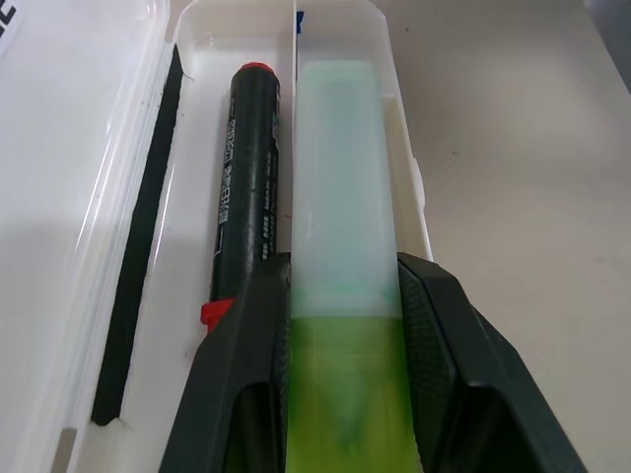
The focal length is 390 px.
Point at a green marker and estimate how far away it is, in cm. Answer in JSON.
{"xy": [349, 426], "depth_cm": 7.5}
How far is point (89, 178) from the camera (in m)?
0.119
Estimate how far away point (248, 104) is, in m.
0.126
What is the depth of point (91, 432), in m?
0.089
